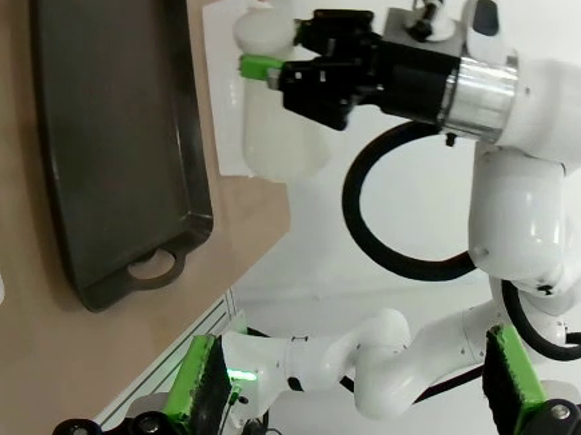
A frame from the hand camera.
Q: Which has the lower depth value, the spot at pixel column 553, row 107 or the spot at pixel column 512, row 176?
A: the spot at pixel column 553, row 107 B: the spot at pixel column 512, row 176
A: A: the spot at pixel column 553, row 107
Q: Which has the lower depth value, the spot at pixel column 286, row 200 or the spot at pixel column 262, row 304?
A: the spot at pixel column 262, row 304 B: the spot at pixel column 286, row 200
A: B: the spot at pixel column 286, row 200
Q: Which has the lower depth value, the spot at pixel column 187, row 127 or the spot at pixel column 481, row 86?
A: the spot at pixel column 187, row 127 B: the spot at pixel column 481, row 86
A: B: the spot at pixel column 481, row 86
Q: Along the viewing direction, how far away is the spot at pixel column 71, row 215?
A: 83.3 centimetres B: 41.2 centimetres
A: B: 41.2 centimetres
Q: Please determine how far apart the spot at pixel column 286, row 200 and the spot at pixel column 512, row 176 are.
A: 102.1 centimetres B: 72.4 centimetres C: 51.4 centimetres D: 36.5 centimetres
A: B: 72.4 centimetres
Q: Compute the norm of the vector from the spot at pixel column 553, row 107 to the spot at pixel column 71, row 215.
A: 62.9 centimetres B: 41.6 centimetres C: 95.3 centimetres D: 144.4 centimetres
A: B: 41.6 centimetres
